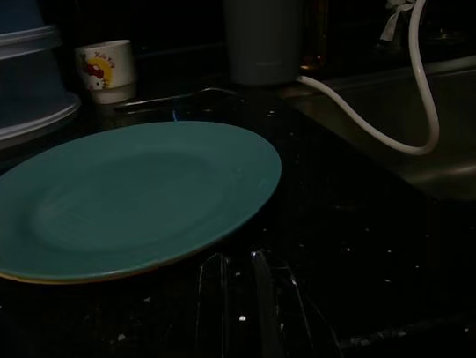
> Which half, top or bottom, does the plate seen at (115, 204) occupy after the frame is given a three-quarter turn anticlockwise?
a: top
b: bottom
a
> Suppose the photo fades out column by column, beginning on the right. Is the mug gone before the middle of the picture?
a: no
b: yes
a
> Does the mug come after or before the image centre in a right-to-left scan?
a: after
b: before
a
